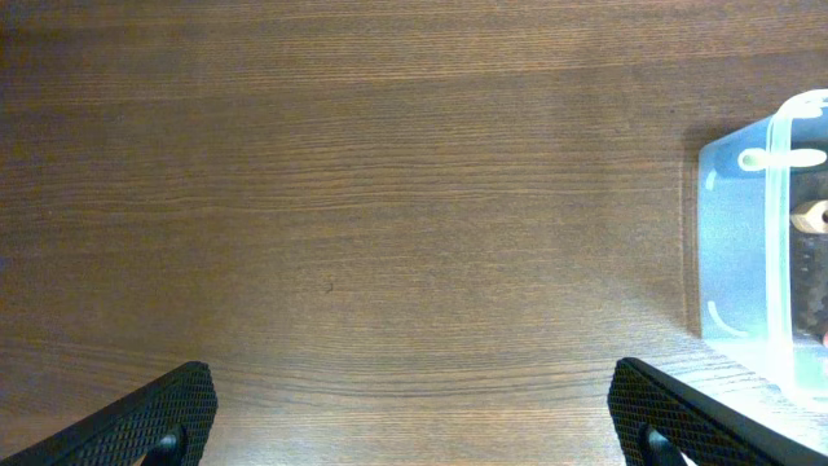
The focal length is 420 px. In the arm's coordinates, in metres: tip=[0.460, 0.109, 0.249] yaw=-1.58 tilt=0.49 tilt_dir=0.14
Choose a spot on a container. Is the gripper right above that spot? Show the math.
Container: at (763, 167)
Where the gripper would land: (438, 283)
Error right in the picture: about 0.197 m
Error up in the picture: about 0.080 m
Picture right, in the arm's axes = (cos(yaw), sin(yaw)) = (cos(-1.58), sin(-1.58)) = (-0.009, -1.000)
Picture up, in the arm's axes = (-sin(yaw), cos(yaw)) = (1.000, -0.009)
Move = error right * picture right + error up * picture up = 0.197 * (-0.009, -1.000) + 0.080 * (1.000, -0.009) = (0.078, -0.198) m
New position = tip + move = (0.460, 0.109) + (0.078, -0.198) = (0.538, -0.089) m
Distance to move = sqrt(0.078^2 + (-0.198)^2) = 0.213 m
Lined up (within 0.02 m)? 0.213 >= 0.02, so no
